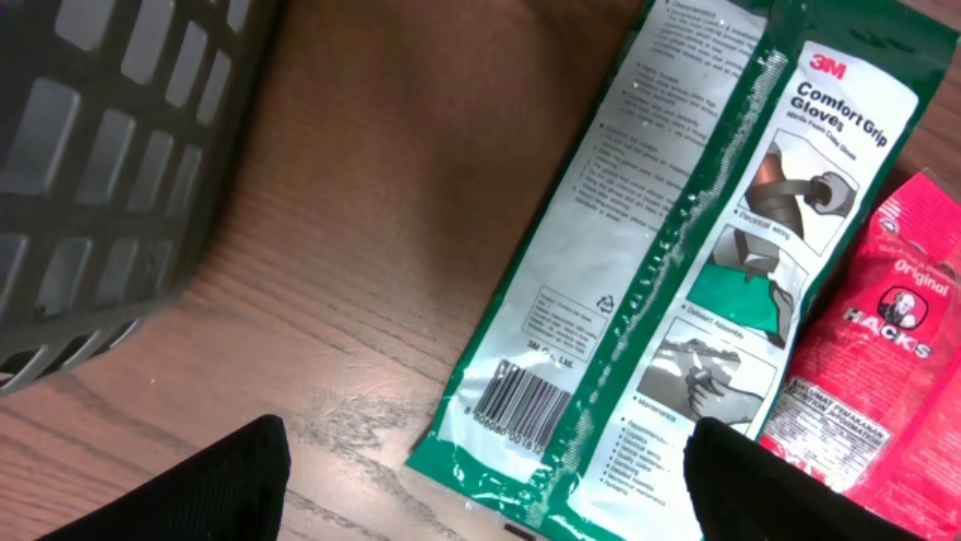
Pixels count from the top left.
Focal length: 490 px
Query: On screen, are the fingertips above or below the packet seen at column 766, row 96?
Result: below
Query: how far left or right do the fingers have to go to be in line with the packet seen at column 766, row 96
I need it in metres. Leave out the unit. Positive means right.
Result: +0.126
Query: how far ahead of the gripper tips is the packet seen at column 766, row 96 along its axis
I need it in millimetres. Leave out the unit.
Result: 158
